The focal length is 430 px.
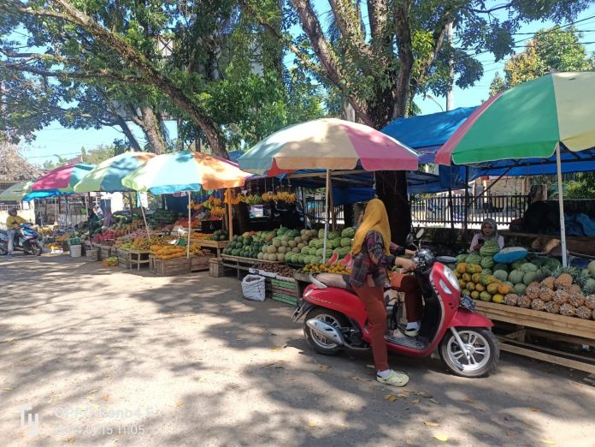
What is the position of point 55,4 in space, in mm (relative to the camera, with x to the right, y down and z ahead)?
(-5849, -5290, 10359)

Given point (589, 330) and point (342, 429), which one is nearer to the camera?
point (342, 429)

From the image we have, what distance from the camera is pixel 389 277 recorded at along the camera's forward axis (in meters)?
5.52

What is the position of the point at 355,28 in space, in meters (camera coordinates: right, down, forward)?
(1.11, -3.73, 8.21)

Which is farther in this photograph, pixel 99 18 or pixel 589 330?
pixel 99 18

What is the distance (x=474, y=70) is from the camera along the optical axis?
46.0 ft

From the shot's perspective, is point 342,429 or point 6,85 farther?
point 6,85

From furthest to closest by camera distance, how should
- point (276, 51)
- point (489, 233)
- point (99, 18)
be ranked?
point (99, 18)
point (276, 51)
point (489, 233)

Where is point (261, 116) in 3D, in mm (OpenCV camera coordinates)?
(-1307, -3828, 15383)

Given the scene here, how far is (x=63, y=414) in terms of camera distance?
3.54 metres

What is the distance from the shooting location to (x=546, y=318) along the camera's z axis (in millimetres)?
4281

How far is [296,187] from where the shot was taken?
1209 cm

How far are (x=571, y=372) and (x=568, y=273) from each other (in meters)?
1.00

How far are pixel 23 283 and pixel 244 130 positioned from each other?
8742mm

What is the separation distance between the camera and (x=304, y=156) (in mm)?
5543

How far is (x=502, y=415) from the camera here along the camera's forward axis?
3.47m

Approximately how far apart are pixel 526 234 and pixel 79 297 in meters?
8.32

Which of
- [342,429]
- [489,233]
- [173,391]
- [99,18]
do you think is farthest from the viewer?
[99,18]

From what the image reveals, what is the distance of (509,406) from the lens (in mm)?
3621

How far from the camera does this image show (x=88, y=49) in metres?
14.4

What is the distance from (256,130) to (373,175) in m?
7.50

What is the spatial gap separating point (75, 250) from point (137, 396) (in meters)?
11.9

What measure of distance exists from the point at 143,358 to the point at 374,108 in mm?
6454
